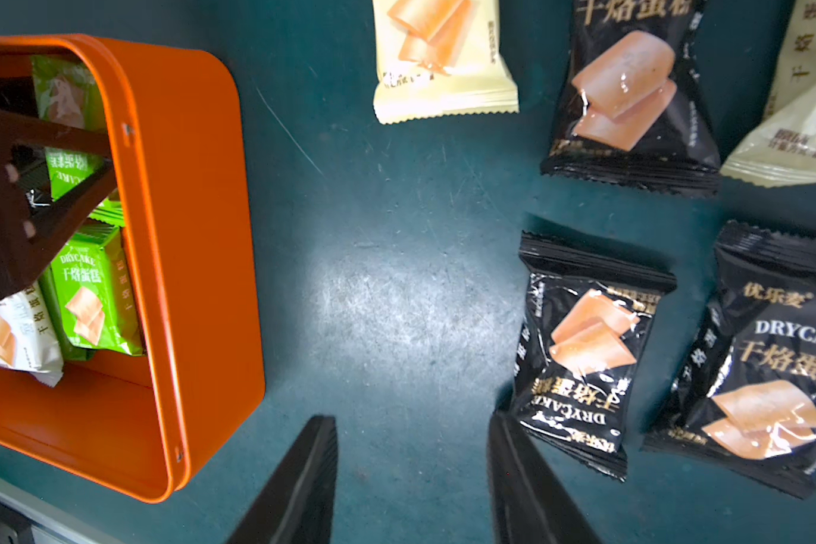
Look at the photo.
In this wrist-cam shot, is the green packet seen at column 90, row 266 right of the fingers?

No

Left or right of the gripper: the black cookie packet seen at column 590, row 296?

Right

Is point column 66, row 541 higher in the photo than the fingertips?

No

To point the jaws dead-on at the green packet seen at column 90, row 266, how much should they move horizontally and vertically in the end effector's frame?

16.2 cm to the left / 2.4 cm down

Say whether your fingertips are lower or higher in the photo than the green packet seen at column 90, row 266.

Lower

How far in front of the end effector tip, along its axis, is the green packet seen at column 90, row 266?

10.9 cm

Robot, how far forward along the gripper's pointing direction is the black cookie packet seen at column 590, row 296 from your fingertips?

5.6 cm

